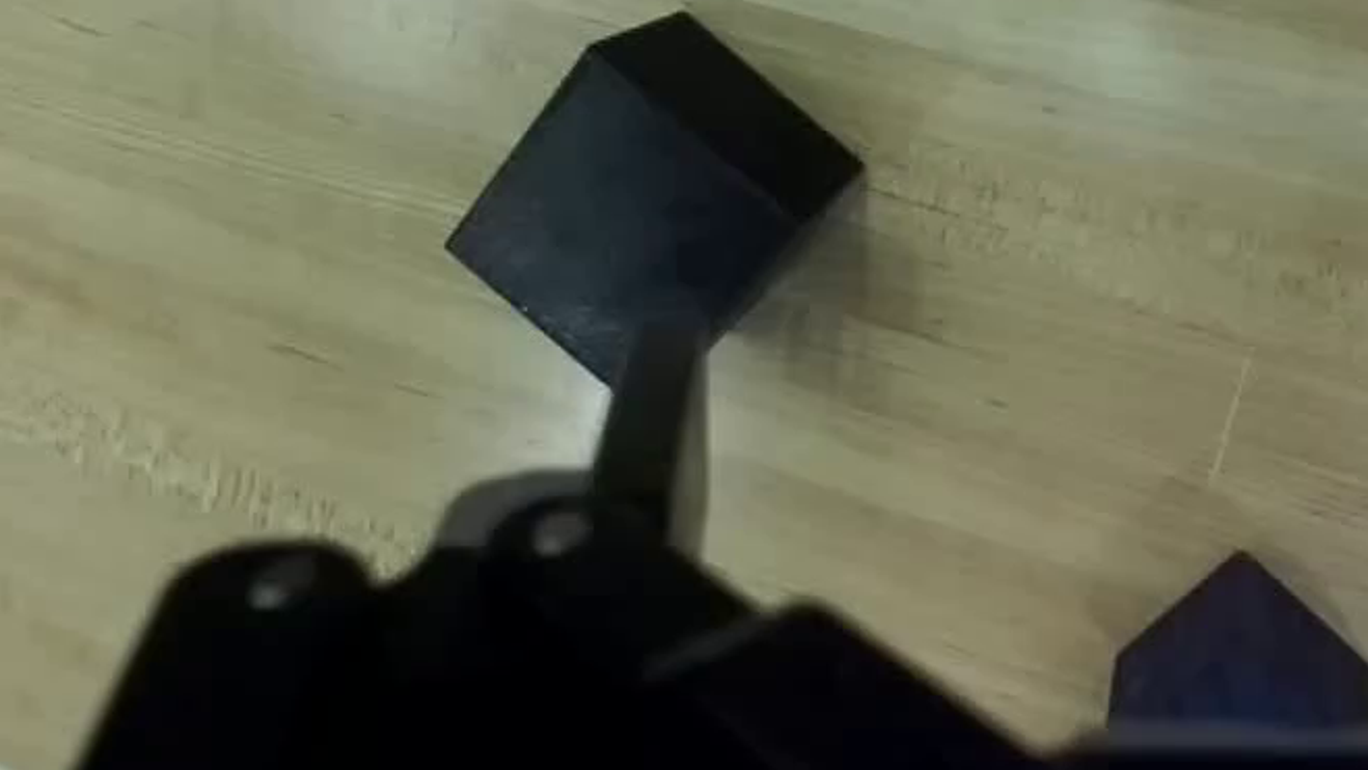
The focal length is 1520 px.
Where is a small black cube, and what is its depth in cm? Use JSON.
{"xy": [671, 175], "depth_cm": 35.4}
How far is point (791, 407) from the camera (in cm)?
43.8
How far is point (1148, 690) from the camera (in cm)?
39.8
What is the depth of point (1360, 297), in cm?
38.9
